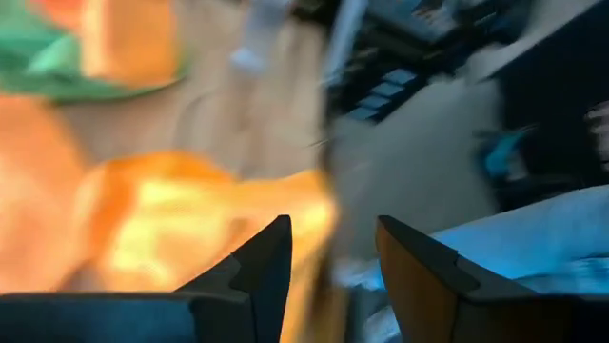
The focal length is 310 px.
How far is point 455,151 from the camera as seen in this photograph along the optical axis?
191.8cm

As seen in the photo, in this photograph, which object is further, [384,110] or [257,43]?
[384,110]

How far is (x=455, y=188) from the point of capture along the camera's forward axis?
1796 mm

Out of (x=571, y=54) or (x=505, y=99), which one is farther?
(x=505, y=99)

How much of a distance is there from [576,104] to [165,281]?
227.9cm

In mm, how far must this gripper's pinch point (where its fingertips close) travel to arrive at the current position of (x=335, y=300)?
262

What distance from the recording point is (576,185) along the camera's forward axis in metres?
1.610

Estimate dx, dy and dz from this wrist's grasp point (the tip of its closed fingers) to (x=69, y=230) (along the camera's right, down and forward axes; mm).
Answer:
(-210, 27, 147)

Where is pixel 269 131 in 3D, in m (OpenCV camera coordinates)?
(-0.048, -0.055, 0.394)

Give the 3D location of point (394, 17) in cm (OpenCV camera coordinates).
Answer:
(15.6, -28.1, 54.8)

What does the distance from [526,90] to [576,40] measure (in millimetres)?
346

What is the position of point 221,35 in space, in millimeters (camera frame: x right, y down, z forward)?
(-117, -189, 417)

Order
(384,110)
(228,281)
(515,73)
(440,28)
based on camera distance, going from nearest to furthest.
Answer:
1. (228,281)
2. (440,28)
3. (384,110)
4. (515,73)

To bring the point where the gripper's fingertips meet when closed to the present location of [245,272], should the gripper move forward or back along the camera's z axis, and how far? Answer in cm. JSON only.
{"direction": "back", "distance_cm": 4.3}

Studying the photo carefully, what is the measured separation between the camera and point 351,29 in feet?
1.456

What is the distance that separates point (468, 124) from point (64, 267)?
2.270 m

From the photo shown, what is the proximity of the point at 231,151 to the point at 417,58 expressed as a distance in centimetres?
38.4

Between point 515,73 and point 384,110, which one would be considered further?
point 515,73

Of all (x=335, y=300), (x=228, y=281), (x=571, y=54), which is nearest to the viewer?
(x=228, y=281)

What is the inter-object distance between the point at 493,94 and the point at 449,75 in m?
2.035

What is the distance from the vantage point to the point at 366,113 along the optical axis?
683 mm

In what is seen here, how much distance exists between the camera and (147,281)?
0.273m

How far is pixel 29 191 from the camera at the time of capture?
0.250 metres

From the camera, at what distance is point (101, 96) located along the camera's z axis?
1.034ft

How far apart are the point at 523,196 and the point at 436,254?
2077 mm

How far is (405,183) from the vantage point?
1661 millimetres

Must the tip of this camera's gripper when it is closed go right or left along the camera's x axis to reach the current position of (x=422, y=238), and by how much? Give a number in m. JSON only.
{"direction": "right", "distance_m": 0.022}
